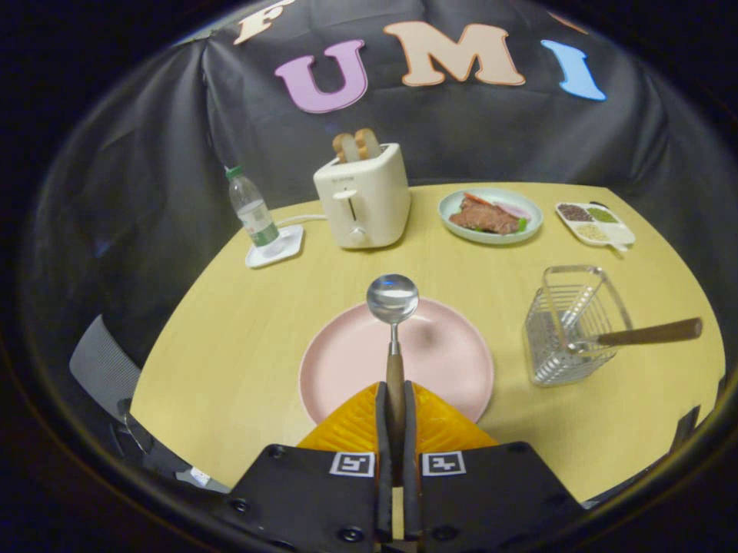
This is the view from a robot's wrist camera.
shallower of the pink plate at (438, 361) and the toaster at (362, 199) = pink plate
shallower of the tabletop at (232, 339) and point (511, 322) = point (511, 322)
shallower of the small divided tray at (595, 223) and point (515, 164) = small divided tray at (595, 223)
